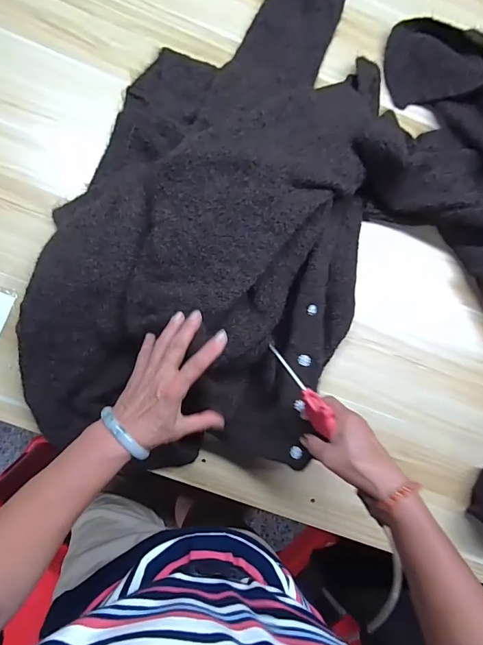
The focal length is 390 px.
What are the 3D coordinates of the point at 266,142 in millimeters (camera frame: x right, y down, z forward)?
(31, -239, 537)

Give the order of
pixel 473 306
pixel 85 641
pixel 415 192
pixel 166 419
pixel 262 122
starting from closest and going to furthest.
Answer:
1. pixel 85 641
2. pixel 166 419
3. pixel 262 122
4. pixel 415 192
5. pixel 473 306

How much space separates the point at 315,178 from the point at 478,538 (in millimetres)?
624

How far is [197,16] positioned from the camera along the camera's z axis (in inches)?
25.28

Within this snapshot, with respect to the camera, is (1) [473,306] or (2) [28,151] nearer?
(2) [28,151]

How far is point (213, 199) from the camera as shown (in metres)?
0.524

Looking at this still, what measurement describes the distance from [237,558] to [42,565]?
0.185 metres

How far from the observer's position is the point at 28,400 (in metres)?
0.501

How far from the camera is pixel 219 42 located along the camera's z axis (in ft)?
2.121

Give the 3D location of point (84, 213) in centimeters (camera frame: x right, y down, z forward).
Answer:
(-22.0, -14.9, 53.1)

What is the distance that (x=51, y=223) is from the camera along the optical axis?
0.566 metres

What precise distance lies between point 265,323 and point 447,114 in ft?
1.540

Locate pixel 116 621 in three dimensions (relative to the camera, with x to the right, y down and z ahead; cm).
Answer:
(-8.8, 21.0, 25.1)

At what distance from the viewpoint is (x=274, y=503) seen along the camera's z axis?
56.9 cm

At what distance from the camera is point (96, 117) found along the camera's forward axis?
1.955 ft

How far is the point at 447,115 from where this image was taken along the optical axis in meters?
0.664

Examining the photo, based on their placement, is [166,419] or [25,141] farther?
[25,141]

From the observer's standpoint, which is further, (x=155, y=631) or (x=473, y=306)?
(x=473, y=306)

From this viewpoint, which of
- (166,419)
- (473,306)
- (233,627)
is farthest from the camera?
(473,306)

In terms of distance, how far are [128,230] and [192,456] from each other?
1.086 ft

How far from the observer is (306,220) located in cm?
53.8

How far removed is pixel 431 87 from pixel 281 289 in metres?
0.442

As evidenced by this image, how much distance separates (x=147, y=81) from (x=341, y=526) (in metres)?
0.736
